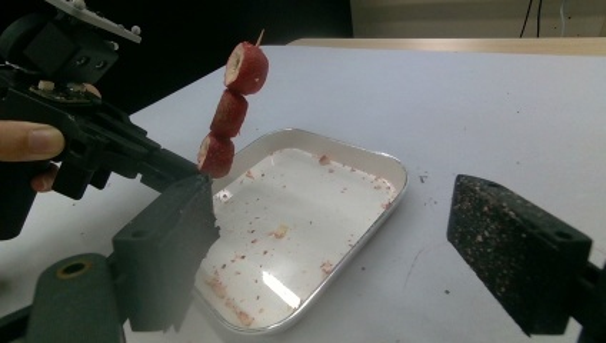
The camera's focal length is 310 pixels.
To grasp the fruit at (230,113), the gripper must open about 0.018 metres.
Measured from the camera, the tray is 0.233 metres away.
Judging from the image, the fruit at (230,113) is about 0.027 metres long.
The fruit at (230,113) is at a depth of 0.190 metres.
